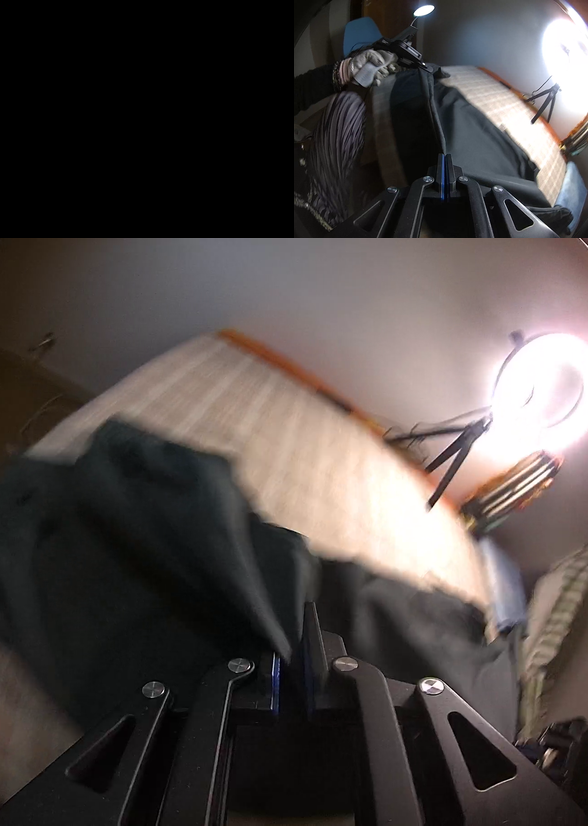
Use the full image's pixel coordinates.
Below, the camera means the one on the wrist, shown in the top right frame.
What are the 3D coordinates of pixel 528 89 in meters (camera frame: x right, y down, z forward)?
(0.420, -0.183, 0.415)

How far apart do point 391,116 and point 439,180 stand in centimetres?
25.9

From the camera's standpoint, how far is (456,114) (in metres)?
0.286

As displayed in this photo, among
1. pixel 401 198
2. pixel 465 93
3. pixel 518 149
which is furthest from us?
pixel 465 93

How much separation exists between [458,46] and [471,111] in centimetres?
74.5

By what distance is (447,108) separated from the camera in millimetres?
303

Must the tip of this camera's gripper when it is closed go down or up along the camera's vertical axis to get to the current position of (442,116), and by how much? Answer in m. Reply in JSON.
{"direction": "up", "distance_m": 0.063}

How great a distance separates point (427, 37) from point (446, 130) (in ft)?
4.537

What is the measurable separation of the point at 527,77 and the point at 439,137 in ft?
1.766

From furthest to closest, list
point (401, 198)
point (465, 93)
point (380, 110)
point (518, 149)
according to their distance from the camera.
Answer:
point (465, 93) > point (380, 110) > point (518, 149) > point (401, 198)

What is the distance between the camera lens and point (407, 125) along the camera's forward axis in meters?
0.269

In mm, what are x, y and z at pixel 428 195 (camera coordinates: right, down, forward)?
(-9, 45, 65)

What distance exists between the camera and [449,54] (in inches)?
35.23

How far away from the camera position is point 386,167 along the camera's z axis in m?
0.206

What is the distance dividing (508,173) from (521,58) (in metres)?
0.523

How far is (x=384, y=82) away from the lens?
0.413 metres

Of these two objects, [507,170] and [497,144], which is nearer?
[507,170]

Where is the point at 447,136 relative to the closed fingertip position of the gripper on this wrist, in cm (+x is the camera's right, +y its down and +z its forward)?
(1.2, -1.5, 11.1)

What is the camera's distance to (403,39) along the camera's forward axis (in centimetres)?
21.4

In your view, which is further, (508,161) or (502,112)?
(502,112)

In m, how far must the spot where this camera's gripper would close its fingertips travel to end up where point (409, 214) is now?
0.087

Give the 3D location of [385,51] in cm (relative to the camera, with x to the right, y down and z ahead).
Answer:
(-13.5, -18.4, 20.5)

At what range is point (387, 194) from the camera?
0.060 meters

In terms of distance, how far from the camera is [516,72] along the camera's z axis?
43.6cm

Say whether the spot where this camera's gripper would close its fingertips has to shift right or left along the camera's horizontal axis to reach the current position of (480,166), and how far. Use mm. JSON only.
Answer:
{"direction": "right", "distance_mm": 75}

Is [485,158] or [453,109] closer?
[485,158]

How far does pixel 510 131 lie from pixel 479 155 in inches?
5.74
